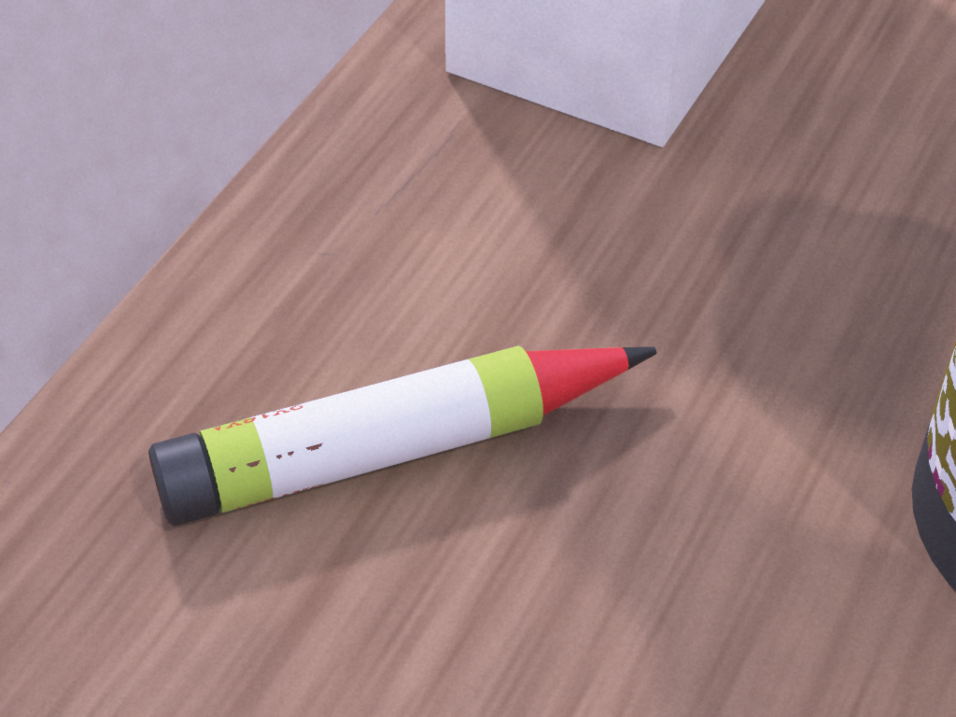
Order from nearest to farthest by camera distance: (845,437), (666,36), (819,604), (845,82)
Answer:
1. (819,604)
2. (845,437)
3. (666,36)
4. (845,82)

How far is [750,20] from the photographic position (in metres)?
0.418

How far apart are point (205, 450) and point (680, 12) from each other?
0.447ft

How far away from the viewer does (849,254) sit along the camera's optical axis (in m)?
0.368

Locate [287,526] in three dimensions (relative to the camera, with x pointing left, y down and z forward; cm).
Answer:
(3.5, 3.1, 31.9)

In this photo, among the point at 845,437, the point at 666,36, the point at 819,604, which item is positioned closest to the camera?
the point at 819,604

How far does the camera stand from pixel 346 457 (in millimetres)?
317

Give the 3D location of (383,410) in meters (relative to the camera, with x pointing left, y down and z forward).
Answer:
(0.017, 0.010, 0.318)

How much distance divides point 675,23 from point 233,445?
131mm

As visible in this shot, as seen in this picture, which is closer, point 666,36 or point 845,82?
point 666,36

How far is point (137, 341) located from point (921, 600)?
6.31 inches

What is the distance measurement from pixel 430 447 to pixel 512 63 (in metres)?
0.111

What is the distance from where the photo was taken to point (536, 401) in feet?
1.067

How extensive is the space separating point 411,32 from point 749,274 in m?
0.108

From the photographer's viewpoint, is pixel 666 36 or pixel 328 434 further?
pixel 666 36

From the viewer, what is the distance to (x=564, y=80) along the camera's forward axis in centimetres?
38.9

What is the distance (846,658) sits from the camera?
302 mm

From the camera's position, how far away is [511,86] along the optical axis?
0.398 metres

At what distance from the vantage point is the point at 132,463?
32.9cm

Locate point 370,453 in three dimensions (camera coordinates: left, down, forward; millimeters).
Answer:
(20, 17, 318)

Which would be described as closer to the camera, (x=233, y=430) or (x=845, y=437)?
(x=233, y=430)

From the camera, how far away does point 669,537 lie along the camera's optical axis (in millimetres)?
319

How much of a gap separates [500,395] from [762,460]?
0.171 feet
